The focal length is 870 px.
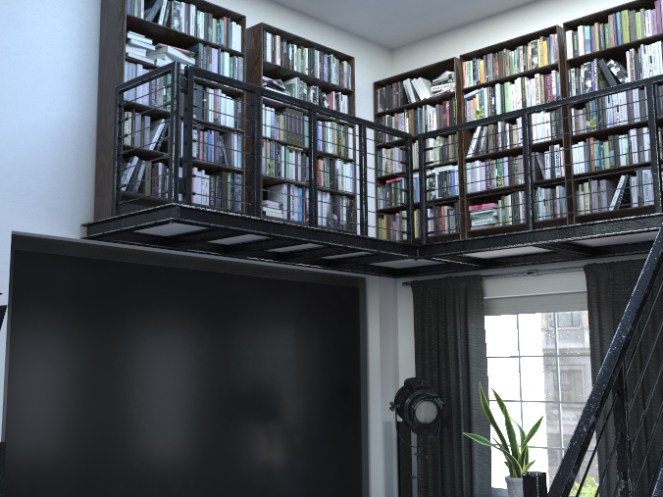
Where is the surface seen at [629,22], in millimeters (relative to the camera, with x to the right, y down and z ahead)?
(2064, -1578, 6201)

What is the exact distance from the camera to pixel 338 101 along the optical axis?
693 centimetres

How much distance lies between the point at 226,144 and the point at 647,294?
3.95 m

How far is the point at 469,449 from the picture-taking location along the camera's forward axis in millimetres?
6859

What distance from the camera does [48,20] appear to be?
210 inches

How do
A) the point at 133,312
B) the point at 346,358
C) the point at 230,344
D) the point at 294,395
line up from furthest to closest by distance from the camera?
the point at 346,358 → the point at 294,395 → the point at 230,344 → the point at 133,312

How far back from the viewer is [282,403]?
6.66 metres

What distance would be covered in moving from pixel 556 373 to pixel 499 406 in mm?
496

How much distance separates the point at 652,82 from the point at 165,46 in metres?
3.04

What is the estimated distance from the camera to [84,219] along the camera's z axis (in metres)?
5.39

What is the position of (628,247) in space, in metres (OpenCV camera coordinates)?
(2.07, -0.01, 6.25)

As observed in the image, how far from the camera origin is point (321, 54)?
6819mm

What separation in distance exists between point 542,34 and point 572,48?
33cm

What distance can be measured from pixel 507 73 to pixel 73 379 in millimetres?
3963

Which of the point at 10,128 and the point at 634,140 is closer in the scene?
the point at 10,128

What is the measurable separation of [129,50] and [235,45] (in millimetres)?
970

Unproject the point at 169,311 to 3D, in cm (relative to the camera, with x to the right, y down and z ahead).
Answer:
(-112, 43, 595)

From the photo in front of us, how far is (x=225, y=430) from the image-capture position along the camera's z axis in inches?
244

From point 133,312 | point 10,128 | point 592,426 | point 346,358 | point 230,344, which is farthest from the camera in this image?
point 346,358

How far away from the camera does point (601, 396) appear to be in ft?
7.54

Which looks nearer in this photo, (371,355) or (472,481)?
(472,481)

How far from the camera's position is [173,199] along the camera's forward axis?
4760mm

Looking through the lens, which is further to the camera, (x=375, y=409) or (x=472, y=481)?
(x=375, y=409)
